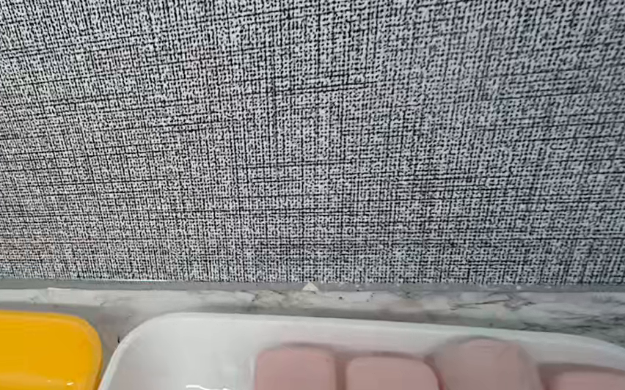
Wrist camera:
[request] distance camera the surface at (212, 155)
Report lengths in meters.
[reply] Roughly 0.478 m from the viewpoint.
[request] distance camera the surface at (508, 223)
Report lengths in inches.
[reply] 20.7 in.
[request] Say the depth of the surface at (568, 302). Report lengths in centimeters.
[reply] 51.0 cm, roughly.
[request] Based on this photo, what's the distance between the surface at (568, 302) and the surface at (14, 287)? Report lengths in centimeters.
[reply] Best guess: 56.4 cm.
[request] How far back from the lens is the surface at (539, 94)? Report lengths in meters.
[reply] Somewhere near 0.470 m.
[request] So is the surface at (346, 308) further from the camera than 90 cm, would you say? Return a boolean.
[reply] false
